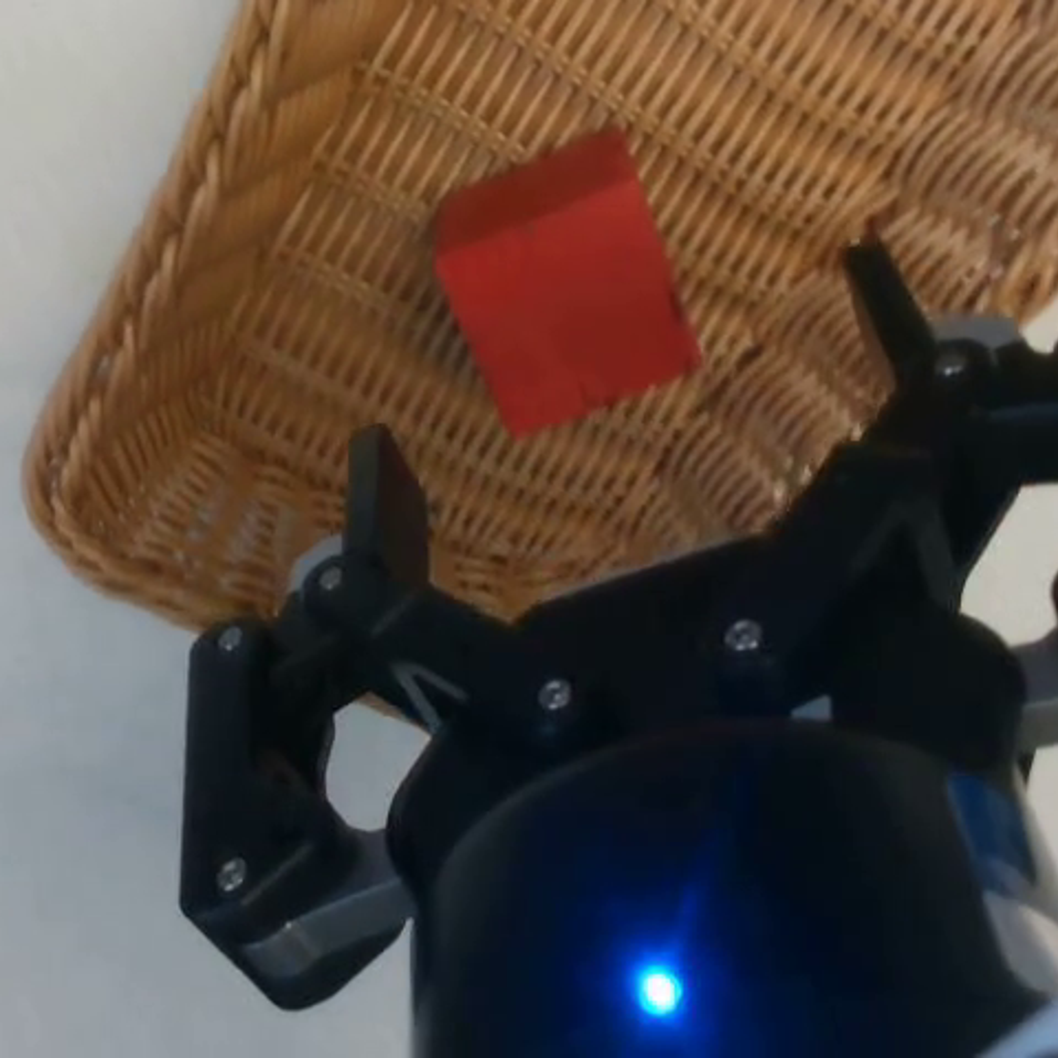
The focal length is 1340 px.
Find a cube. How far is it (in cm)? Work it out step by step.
Location: (563, 278)
Endpoints: (459, 325), (664, 243)
Span in pixels = √((664 − 459)² + (325 − 243)²) = 221 px
True span ≈ 4.9 cm
Depth = focal length × true span / span in pixels = 1340 × 4.9 / 221 = 29.7 cm
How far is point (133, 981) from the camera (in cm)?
53.1
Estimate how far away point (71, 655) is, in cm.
44.6
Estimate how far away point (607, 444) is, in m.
0.385
